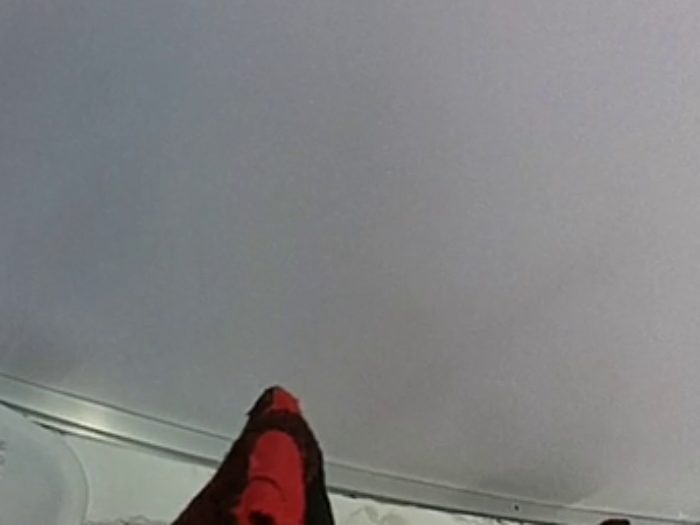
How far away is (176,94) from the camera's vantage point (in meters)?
0.295

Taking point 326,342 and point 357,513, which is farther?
point 357,513

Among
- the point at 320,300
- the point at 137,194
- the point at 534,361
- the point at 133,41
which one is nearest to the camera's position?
the point at 133,41

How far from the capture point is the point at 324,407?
499 millimetres

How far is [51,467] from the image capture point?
0.330 m

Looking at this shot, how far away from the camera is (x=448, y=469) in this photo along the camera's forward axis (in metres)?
0.591

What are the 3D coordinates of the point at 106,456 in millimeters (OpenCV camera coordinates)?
(-171, 140, 455)

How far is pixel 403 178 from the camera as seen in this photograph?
0.339 meters

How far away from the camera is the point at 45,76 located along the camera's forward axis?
0.925 feet

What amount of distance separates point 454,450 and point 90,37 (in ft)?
1.438

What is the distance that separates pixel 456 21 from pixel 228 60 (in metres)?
0.099

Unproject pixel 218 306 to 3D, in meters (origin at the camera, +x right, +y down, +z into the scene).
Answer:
(-0.079, 0.026, 0.406)

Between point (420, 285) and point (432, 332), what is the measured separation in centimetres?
4.7

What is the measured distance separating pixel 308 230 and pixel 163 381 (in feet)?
0.582

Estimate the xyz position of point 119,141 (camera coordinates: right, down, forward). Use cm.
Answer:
(-11.0, -5.8, 31.2)

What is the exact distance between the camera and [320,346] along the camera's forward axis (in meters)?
0.441

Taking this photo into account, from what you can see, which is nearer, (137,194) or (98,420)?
(137,194)

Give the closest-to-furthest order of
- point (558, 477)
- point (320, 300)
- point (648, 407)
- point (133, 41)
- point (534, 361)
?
point (133, 41) → point (320, 300) → point (534, 361) → point (648, 407) → point (558, 477)

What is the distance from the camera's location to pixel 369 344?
1.446ft

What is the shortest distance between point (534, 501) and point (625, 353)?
0.262 m

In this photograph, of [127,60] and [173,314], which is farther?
[173,314]

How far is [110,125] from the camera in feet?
1.002

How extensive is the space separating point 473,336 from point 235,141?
0.211 m
